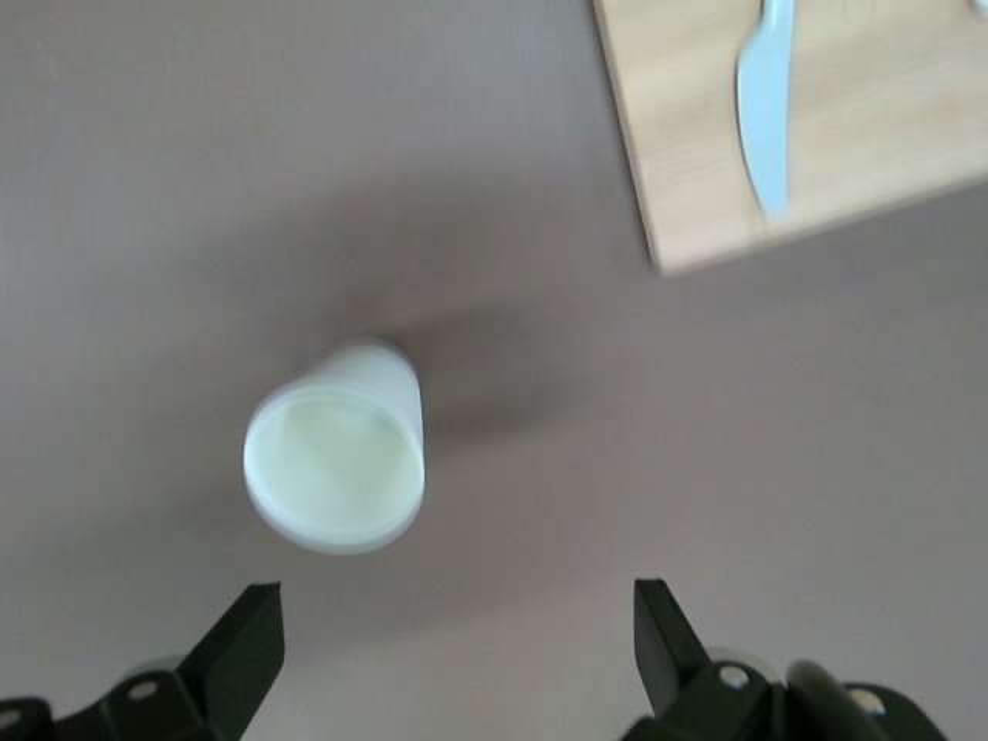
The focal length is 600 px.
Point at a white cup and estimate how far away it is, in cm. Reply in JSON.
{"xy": [334, 462], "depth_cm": 30.3}
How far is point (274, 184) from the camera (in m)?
0.284
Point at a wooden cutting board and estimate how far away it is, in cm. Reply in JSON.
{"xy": [889, 73], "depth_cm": 26.1}
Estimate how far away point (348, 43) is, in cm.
26.3
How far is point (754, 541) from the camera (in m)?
0.364
